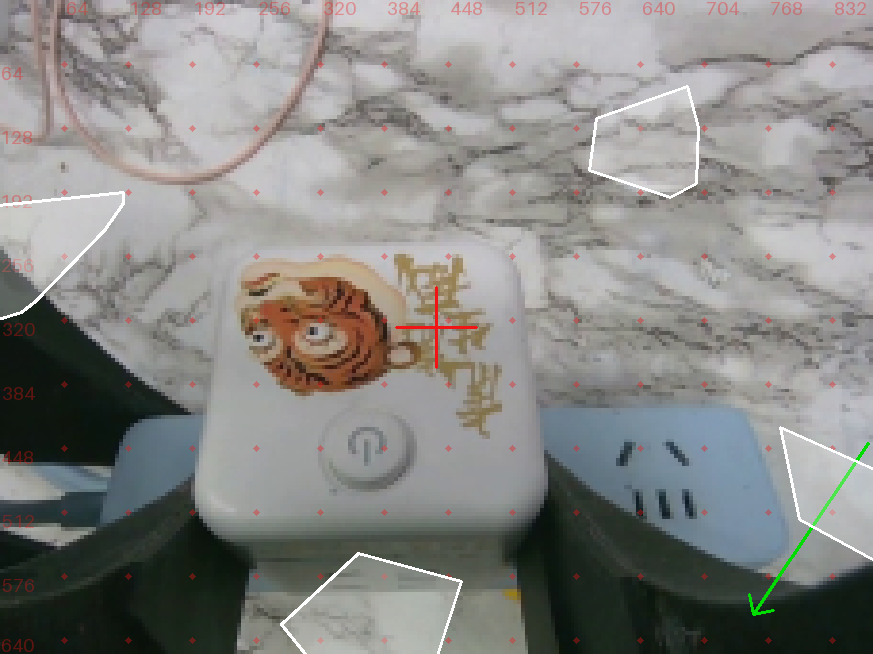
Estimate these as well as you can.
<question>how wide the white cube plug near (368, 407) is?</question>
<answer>Maybe 2.2 in.</answer>
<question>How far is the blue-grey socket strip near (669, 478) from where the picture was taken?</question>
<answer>I'd say 5.8 in.</answer>
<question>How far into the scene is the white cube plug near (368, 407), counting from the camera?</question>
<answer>3.9 in.</answer>
